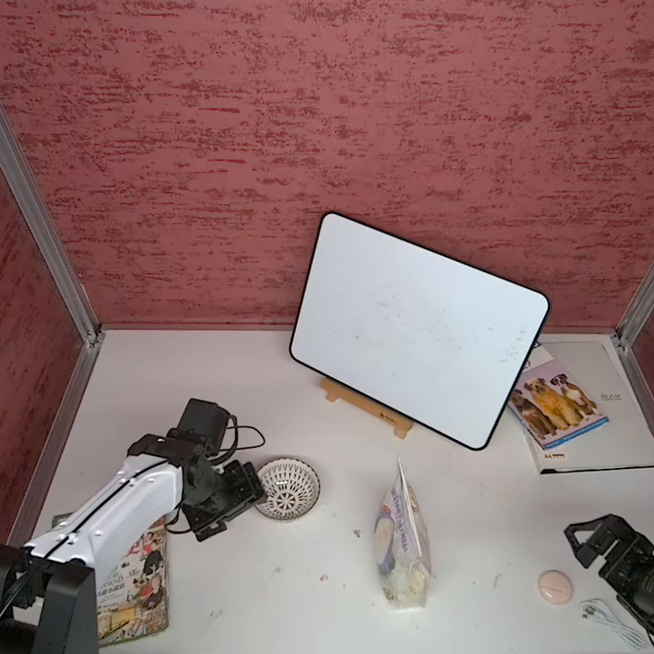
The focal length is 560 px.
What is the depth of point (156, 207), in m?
1.04
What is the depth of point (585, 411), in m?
1.07
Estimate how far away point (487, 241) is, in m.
1.10
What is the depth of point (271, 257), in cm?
112.4
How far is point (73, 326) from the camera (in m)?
1.22
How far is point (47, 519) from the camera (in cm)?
94.6
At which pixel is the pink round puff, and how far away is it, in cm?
(555, 586), 86.5 cm
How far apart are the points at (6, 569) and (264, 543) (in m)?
0.50
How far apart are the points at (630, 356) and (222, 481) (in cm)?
97.8
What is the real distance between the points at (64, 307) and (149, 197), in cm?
33.4
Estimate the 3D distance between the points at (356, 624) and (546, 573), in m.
0.31
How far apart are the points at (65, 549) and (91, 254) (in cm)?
80.6
